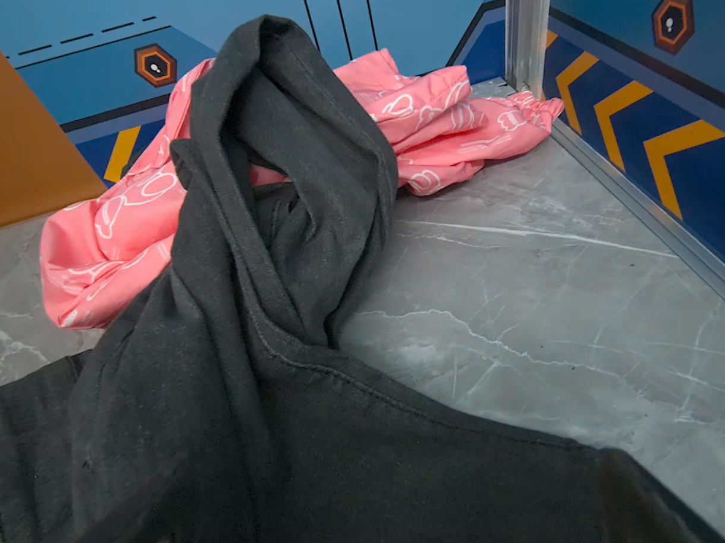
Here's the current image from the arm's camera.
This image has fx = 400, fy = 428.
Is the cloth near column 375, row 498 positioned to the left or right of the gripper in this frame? Left.
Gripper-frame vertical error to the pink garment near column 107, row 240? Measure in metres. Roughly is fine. Down by 0.04 metres.
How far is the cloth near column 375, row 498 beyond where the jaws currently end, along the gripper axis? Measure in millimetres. ~68 millimetres.
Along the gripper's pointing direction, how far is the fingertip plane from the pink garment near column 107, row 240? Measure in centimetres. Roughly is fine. ~20 centimetres.
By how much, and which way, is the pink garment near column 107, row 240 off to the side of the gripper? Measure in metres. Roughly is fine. Left by 0.21 metres.
